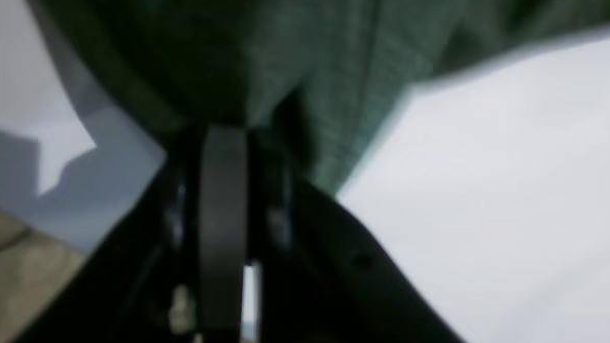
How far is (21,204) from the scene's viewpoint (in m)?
0.184

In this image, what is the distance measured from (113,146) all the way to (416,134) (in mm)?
115

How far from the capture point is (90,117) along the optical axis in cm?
18.5

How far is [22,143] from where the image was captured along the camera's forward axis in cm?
18.0

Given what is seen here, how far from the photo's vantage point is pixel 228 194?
0.311ft

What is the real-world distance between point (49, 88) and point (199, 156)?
0.105 m

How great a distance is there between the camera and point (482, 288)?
261mm

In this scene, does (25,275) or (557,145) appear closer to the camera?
(557,145)

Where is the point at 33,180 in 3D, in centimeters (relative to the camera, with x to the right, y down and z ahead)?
(-9.3, 0.3, 18.4)

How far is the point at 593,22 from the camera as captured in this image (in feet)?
0.726

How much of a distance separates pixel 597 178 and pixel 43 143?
0.229 meters

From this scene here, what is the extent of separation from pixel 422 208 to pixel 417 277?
0.032 meters

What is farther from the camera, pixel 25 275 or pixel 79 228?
pixel 25 275

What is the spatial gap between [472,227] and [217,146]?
175 millimetres

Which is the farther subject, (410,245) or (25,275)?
(25,275)

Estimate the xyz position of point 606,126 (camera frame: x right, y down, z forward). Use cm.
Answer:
(12.5, -1.8, 25.7)

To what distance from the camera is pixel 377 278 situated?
7.5 cm

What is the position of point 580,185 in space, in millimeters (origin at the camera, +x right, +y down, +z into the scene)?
(118, 7, 262)

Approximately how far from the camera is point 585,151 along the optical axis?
0.843 feet

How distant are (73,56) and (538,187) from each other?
19.5cm

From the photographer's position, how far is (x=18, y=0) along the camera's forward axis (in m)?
0.169
